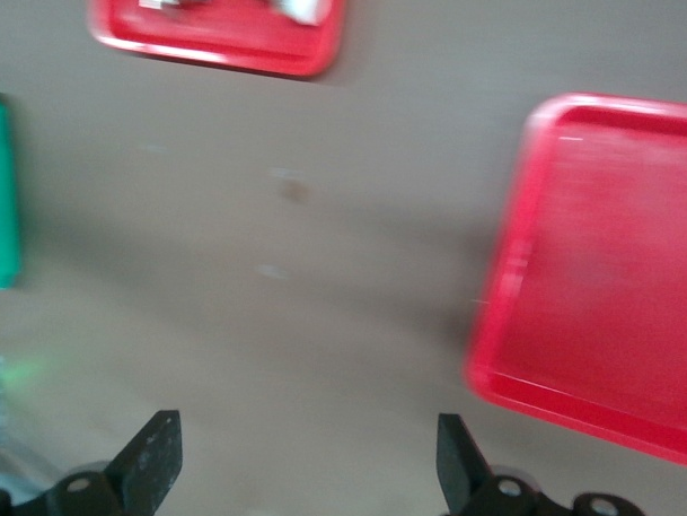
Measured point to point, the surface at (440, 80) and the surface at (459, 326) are 0.28 meters apart.
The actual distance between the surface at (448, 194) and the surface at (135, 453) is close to 0.43 meters.
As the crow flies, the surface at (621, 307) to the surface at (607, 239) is 0.07 meters.
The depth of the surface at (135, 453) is 0.12 meters.
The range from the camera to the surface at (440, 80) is 0.46 meters.
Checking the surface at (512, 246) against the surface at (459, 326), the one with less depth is the surface at (512, 246).
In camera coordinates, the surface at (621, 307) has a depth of 0.45 meters.
